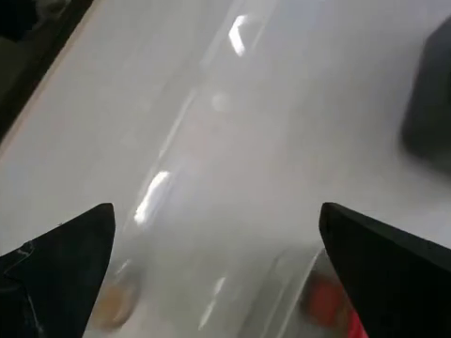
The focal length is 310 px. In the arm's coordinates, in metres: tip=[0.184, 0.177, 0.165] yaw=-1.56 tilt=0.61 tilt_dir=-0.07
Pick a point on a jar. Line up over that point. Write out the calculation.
Jar: at (117, 301)
Where the gripper would land: (196, 236)
Gap right in the image ≈ -0.061 m
Gap up in the image ≈ -0.049 m
Image right, in the arm's axes = (cos(yaw), sin(yaw)) = (cos(-1.56), sin(-1.56)) = (0.011, -1.000)
Image up, in the arm's axes = (-sin(yaw), cos(yaw)) = (1.000, 0.011)
Move = gap right × image right + gap up × image up = -0.061 × (0.011, -1.000) + (-0.049) × (1.000, 0.011) = (-0.050, 0.060) m
Goal = tip + move = (0.184, 0.177) + (-0.050, 0.060) = (0.134, 0.237) m
Distance to move = √((-0.050)² + 0.060²) = 0.078 m
Already lined up (within 0.02 m)? 0.078 ≥ 0.02, so no
